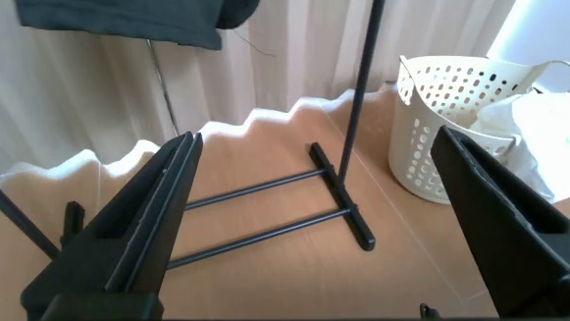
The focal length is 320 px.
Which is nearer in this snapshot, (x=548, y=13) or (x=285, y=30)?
(x=285, y=30)

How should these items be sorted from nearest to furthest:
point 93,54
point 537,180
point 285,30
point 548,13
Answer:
point 537,180
point 93,54
point 285,30
point 548,13

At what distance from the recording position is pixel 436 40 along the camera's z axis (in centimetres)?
125.3

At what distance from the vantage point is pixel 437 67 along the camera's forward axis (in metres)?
0.978

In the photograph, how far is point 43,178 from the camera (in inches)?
40.68

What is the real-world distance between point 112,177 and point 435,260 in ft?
3.251

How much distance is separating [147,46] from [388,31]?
0.814 m

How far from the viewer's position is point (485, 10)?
4.003 ft

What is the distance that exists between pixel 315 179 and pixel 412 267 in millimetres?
378

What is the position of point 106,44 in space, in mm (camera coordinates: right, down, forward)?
(-457, -298, 825)

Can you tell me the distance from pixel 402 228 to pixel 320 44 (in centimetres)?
66.2

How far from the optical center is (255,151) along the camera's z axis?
3.665ft

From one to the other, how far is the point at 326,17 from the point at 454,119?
556 mm

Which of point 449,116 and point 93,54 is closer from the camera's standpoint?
point 93,54

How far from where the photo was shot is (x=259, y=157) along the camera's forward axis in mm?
1098

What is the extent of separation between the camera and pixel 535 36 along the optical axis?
122.3 cm

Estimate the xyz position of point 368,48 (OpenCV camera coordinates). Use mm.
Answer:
(164, -221, 624)

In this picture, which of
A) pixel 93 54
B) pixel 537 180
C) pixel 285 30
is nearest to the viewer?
pixel 537 180

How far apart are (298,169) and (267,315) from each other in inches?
18.15

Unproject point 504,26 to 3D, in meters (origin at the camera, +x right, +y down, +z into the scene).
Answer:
(0.930, -0.566, 1.320)

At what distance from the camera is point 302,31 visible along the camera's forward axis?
1049 mm

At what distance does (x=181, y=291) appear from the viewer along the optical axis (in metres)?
0.788

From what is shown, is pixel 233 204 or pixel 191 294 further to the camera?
pixel 233 204
